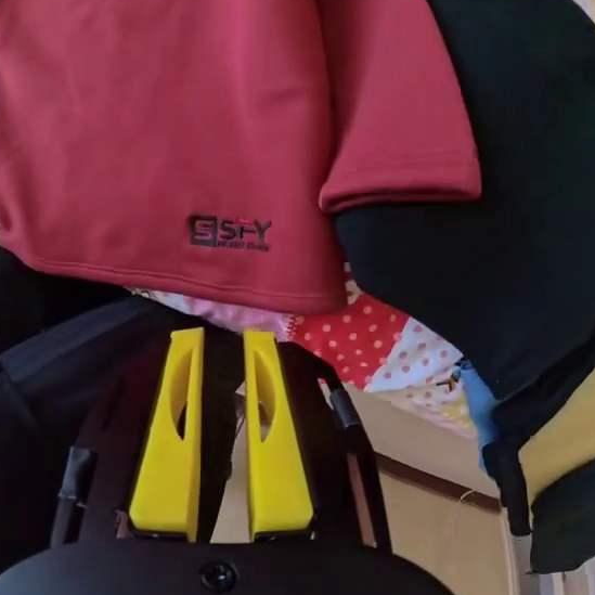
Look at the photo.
I need the actual distance from the spot at (x=182, y=569) to the spot at (x=327, y=565), not the on-screen one. No need to be exact.
=> 3 cm
I need the actual distance from the spot at (x=101, y=491) to the spot at (x=130, y=554), not the on-screen one. No need to be exact.
=> 2 cm
I need the actual distance from the spot at (x=282, y=591) to the spot at (x=166, y=576), not the on-screen one. No need to be exact.
=> 2 cm
How far does the spot at (x=282, y=591) lie from the point of view of this shot? No need to be exact.
=> 4 cm
How much distance separates the camera from the spot at (x=182, y=569)? No need to be exact.
=> 4 cm
Depth estimate for the spot at (x=130, y=554), please. No need to be exact.
=> 4 cm
What is the distance between the camera and the spot at (x=101, y=491)? No need to be exact.
=> 5 cm
